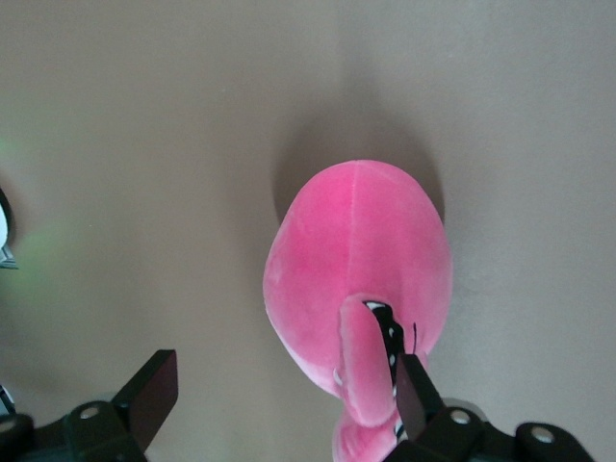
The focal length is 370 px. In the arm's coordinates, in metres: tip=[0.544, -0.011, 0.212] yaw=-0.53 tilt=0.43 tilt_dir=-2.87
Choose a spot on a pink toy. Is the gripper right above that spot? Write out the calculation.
Pink toy: pixel (358, 269)
Where the gripper would land: (324, 302)
Error right in the picture ≈ 0.019 m
Error up in the picture ≈ 0.021 m
Picture right, in the arm's axes = (cos(yaw), sin(yaw)) = (cos(-0.53), sin(-0.53)) = (0.863, -0.506)
Picture up, in the arm's axes = (-sin(yaw), cos(yaw)) = (0.506, 0.863)
Move = error right * picture right + error up * picture up = 0.019 * (0.863, -0.506) + 0.021 * (0.506, 0.863) = (0.027, 0.009) m
Target = tip + move = (0.544, -0.011) + (0.027, 0.009) = (0.571, -0.002) m
Distance to move = sqrt(0.027^2 + 0.009^2) = 0.028 m
Lined up (within 0.02 m)? 0.028 >= 0.02, so no
